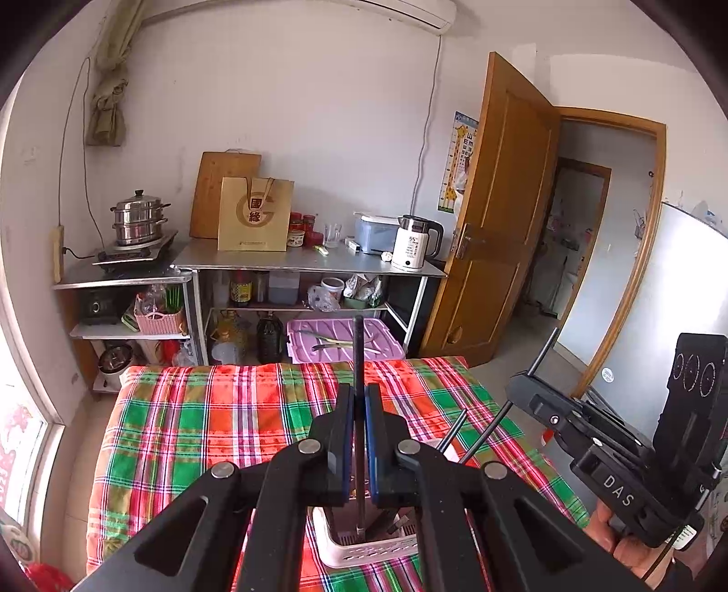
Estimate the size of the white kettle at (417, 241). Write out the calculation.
Physical size ≈ 23.1 cm
Edge pixels: (413, 269), (422, 218)
Size in the image = sqrt((422 - 413)^2 + (269 - 218)^2) = 52 px
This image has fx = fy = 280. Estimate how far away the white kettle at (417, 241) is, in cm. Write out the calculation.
Depth = focal length * physical size / size in the image = 280 * 23.1 / 52 = 124.4 cm
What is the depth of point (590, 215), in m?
2.366
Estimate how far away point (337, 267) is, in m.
1.125
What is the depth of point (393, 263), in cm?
125.6
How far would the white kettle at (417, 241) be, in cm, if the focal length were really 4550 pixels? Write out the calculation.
Depth = focal length * physical size / size in the image = 4550 * 23.1 / 52 = 2021.2 cm
